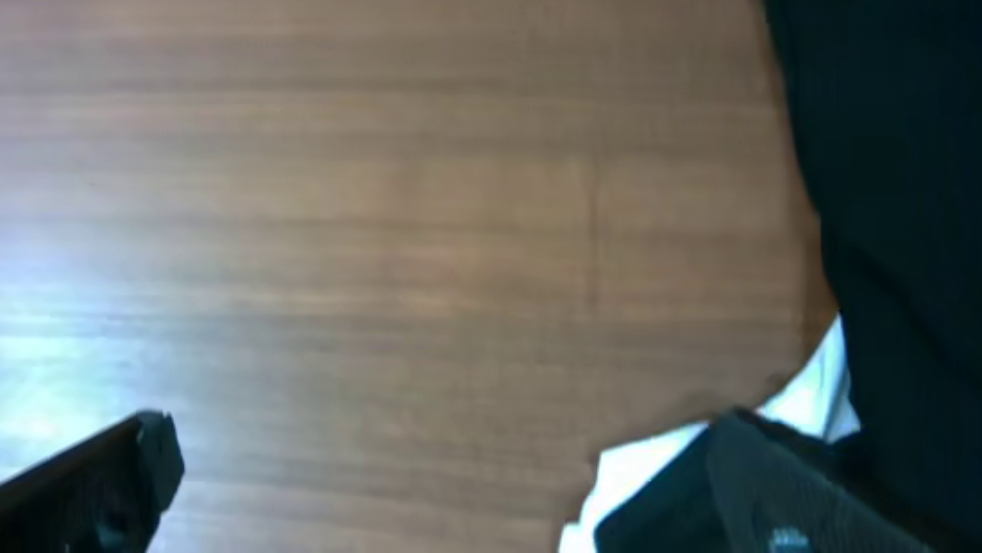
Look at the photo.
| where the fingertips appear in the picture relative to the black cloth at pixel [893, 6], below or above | below |
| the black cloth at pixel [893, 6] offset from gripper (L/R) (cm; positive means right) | 28.8 |
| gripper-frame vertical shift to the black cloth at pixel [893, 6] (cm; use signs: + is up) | 4.8 |
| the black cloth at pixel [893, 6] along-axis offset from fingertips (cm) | 32.9 |
